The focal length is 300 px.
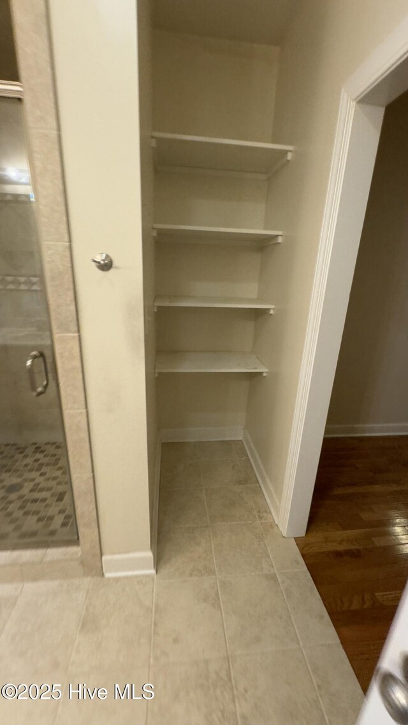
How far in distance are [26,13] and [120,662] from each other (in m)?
2.04

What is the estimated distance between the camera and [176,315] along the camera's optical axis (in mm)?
2135

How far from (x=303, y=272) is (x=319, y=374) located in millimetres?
472

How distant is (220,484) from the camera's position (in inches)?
79.3

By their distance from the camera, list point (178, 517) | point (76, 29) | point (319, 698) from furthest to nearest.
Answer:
point (178, 517) → point (319, 698) → point (76, 29)

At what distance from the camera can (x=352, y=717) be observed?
1006mm

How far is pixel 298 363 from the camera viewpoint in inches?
56.9

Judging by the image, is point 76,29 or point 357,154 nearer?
point 76,29

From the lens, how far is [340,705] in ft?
3.38

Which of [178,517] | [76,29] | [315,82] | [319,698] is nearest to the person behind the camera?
[76,29]

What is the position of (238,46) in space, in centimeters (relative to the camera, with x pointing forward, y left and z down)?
(169, -19, -176)

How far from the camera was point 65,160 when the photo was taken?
2.95 feet

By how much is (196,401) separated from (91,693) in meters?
1.61

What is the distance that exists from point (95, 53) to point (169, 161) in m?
0.98

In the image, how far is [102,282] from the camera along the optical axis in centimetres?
101

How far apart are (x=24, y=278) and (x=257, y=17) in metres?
1.73

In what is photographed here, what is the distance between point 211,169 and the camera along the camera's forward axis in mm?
1836

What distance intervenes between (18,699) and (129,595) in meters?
0.44

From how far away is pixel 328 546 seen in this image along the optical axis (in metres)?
1.62

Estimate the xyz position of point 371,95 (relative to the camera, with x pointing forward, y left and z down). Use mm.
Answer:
(979, -540, -859)

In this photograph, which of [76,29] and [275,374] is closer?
[76,29]

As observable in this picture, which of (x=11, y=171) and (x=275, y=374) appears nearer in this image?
(x=11, y=171)

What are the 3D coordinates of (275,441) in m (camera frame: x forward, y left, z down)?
(1.76, -0.41, 0.46)
